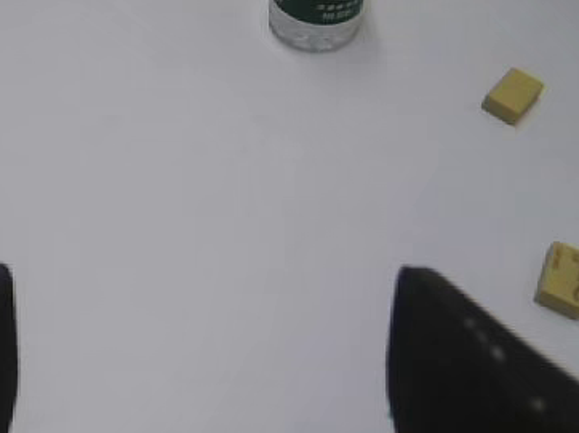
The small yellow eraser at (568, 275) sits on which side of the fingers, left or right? Right.
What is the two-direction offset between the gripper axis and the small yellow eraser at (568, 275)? 18.2 cm to the right, 13.7 cm down.
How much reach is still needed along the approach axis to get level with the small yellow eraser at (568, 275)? 22.8 cm.
